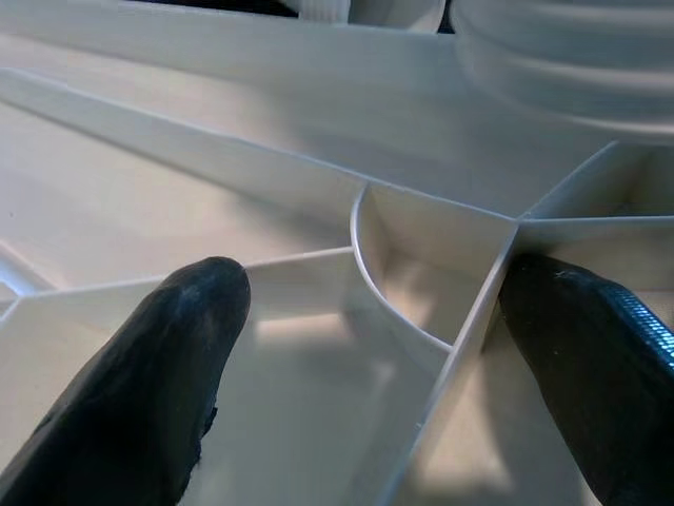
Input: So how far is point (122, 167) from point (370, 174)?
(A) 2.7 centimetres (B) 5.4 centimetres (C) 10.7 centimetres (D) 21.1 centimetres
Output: C
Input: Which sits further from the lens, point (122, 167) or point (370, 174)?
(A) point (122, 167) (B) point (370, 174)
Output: A
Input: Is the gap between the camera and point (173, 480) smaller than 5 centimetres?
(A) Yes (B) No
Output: B
